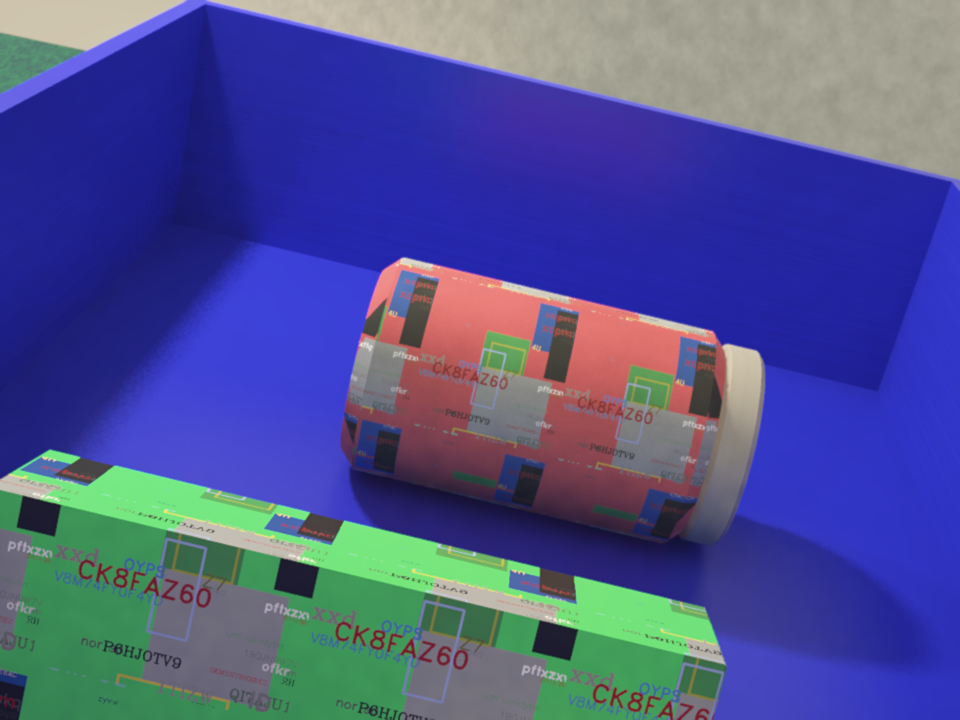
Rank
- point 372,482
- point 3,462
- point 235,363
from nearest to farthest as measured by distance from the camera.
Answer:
point 3,462 < point 372,482 < point 235,363

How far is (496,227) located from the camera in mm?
764

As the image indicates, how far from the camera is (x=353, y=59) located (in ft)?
2.42

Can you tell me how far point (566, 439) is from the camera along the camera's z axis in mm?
523

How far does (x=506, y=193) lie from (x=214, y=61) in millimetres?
162

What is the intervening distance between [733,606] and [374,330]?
0.540 feet

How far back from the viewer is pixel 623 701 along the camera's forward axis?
32.5cm

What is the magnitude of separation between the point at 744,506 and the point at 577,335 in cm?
13.2

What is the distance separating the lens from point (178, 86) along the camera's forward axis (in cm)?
72.2

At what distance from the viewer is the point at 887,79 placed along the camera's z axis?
402.8cm

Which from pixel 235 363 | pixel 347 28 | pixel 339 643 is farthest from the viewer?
pixel 347 28

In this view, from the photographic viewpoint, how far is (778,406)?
2.384 ft

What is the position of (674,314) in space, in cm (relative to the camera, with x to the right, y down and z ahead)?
(10.2, -2.4, 77.2)

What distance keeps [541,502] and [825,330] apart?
0.28 m

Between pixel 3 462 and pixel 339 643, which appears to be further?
pixel 3 462

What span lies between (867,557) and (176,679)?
0.35m

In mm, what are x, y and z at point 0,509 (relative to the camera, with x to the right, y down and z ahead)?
(-106, 33, 325)

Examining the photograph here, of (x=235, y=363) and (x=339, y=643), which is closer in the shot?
(x=339, y=643)

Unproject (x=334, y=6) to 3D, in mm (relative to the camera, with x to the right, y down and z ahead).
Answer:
(-556, -1350, 5627)

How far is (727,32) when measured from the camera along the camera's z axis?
437.8 centimetres

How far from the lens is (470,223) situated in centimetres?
76.4

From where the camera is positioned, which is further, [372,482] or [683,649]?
[372,482]
